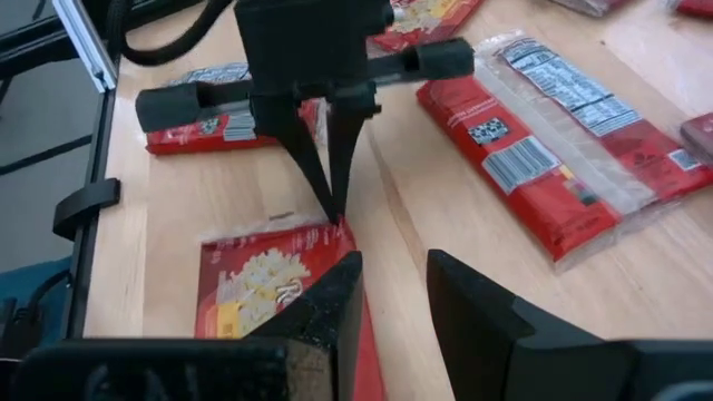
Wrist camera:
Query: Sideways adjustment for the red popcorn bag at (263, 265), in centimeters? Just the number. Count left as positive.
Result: 7
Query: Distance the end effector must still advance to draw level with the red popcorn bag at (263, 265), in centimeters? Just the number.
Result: 11
